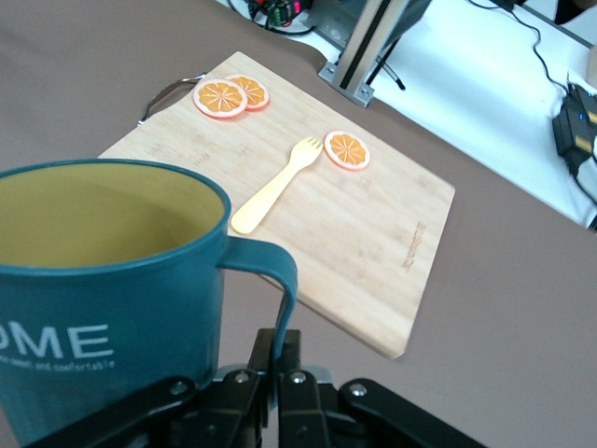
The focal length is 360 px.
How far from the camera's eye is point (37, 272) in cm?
8.1

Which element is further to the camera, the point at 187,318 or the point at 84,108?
the point at 84,108

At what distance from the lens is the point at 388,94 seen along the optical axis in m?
0.555

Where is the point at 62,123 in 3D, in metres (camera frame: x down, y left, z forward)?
(-0.101, 0.233, 0.349)

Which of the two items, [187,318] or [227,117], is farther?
[227,117]

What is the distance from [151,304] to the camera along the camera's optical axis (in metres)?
0.097

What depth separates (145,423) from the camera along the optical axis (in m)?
0.098

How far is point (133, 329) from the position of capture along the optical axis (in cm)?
9.6

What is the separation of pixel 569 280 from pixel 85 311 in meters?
0.553

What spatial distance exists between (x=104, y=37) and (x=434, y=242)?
44.8 centimetres

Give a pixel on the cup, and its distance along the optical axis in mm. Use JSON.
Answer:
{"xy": [102, 279], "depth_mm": 86}

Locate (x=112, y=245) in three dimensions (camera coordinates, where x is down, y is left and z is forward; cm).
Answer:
(0.7, 7.5, 14.2)

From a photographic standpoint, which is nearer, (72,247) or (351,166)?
(72,247)

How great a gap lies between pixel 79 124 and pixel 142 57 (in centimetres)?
12.5

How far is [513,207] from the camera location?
50.1cm

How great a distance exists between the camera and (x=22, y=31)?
38.9 cm

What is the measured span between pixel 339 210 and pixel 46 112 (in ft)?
1.000

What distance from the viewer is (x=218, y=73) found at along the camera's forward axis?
0.427 meters
